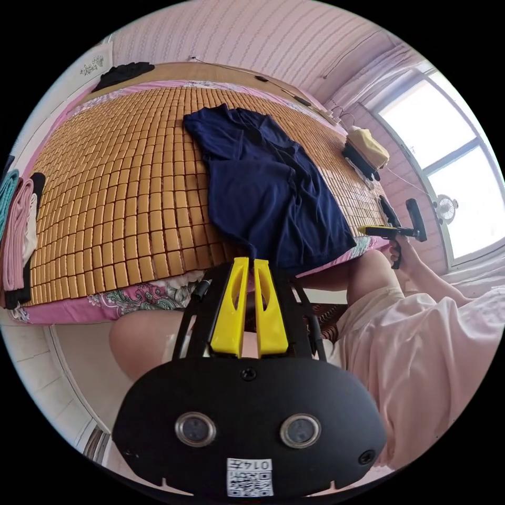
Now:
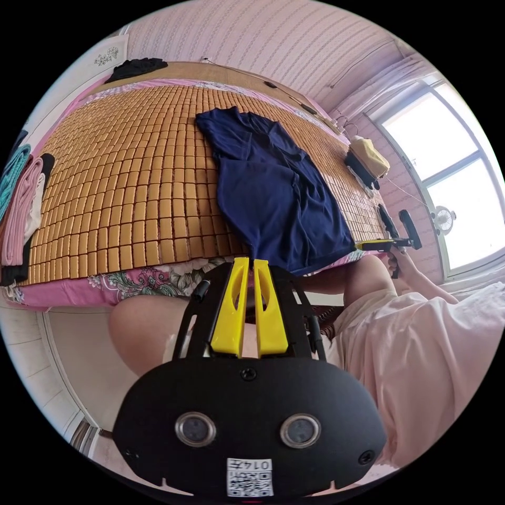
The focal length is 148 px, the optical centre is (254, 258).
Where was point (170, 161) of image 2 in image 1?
[158, 169]
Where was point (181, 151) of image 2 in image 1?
[169, 157]
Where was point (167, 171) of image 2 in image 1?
[155, 180]
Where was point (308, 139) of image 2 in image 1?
[303, 132]
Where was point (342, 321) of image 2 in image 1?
[345, 321]
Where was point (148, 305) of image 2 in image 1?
[147, 320]
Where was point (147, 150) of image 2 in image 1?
[134, 159]
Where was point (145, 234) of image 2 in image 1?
[138, 250]
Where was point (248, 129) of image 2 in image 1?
[239, 126]
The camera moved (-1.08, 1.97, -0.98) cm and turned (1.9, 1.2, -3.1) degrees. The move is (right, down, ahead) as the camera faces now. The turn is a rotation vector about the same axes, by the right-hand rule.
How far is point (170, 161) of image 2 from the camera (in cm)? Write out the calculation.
Match in image 1: (158, 169)
Lens distortion: too large to triangulate
Depth by eye: about 22.6 cm
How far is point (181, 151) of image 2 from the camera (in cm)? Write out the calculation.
Match in image 1: (169, 157)
Lens distortion: too large to triangulate
Depth by eye: about 24.1 cm
